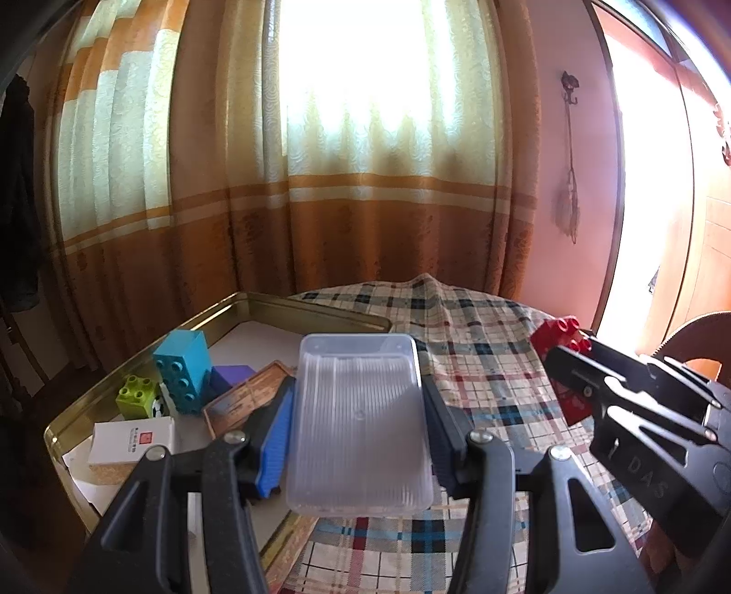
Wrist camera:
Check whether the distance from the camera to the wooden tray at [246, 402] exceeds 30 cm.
No.
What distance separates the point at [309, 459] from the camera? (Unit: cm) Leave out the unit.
9
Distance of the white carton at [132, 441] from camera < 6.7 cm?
No.
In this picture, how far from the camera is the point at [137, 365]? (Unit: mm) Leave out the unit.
190
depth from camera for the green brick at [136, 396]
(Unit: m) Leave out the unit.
0.15
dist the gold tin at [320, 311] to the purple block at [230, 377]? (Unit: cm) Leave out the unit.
13
